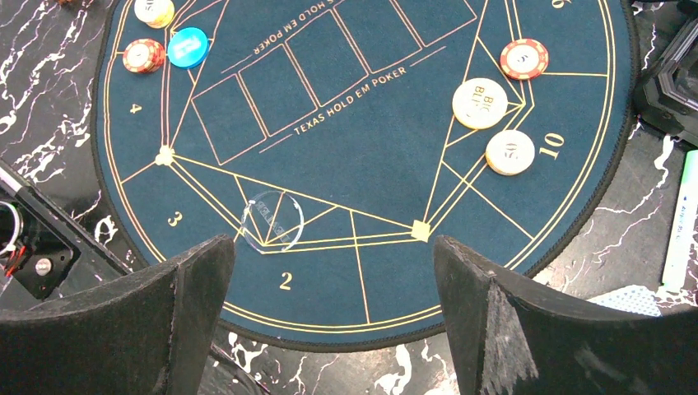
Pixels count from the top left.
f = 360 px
* **TCP lateral offset to the white chip at (481, 102):** 14 cm right
* **TCP approach offset of the white chip at (481, 102):** 21 cm
